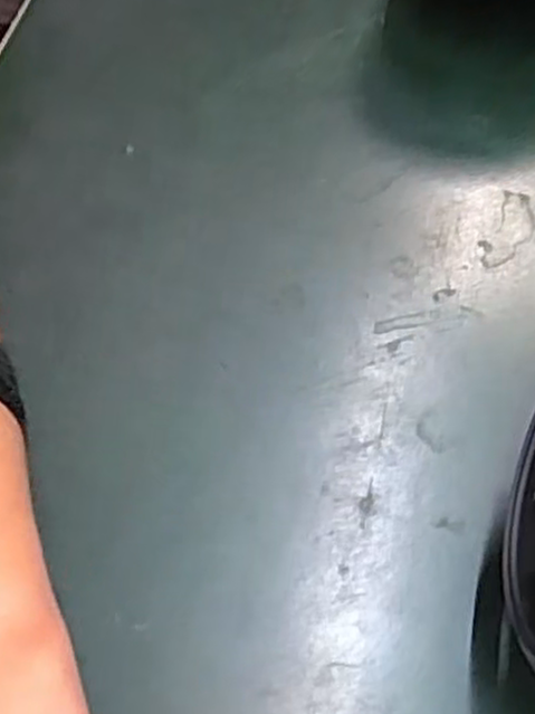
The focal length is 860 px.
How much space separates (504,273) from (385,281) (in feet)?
0.15

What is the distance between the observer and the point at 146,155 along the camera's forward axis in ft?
1.12

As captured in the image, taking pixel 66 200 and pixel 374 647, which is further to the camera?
pixel 66 200

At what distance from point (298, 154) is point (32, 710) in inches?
9.46

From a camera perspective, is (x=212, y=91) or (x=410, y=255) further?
(x=212, y=91)

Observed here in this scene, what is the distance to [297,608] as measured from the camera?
0.805 feet

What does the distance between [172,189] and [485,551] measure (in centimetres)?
17.8

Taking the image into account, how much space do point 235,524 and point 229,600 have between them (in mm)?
23

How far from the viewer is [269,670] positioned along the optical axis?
0.776 feet

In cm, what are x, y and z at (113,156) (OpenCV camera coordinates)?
(-6.0, -7.8, 34.2)

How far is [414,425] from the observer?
27.5 centimetres

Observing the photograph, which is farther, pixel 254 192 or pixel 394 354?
pixel 254 192

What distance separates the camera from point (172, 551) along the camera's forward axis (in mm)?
255

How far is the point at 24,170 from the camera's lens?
1.102ft

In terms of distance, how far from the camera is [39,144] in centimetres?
34.7

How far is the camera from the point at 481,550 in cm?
25.5

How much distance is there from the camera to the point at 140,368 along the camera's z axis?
0.29 meters

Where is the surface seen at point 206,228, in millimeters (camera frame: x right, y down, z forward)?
(-23, -48, 322)

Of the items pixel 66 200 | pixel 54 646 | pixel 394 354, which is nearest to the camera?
pixel 54 646

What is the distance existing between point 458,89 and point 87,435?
0.676 feet

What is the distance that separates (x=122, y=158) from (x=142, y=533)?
0.514 feet

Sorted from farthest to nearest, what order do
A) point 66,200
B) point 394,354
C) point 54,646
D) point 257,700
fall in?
point 66,200
point 394,354
point 257,700
point 54,646

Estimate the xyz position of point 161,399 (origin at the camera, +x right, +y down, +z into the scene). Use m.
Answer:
(-0.035, 0.014, 0.285)
